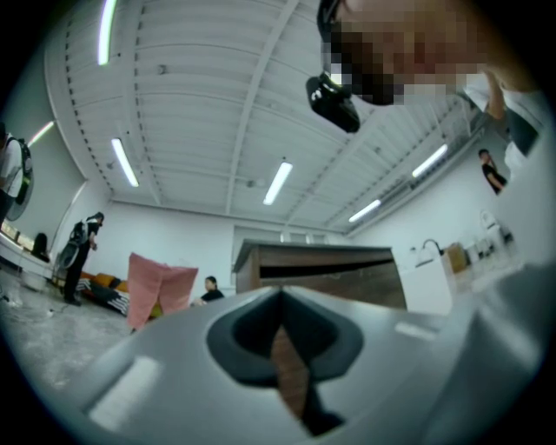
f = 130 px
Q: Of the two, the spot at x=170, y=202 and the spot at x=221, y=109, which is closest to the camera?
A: the spot at x=221, y=109
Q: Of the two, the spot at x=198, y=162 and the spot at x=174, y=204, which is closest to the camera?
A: the spot at x=198, y=162
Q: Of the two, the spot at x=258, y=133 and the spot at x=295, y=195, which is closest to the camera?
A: the spot at x=258, y=133
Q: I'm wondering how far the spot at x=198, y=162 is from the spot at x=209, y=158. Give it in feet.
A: Straight line: 0.8 ft.
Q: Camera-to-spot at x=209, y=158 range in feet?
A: Maybe 7.1 ft.
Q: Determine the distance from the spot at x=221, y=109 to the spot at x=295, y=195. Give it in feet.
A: Around 8.2 ft, point to point.
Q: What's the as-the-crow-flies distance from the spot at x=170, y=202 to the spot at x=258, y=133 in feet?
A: Approximately 9.8 ft.
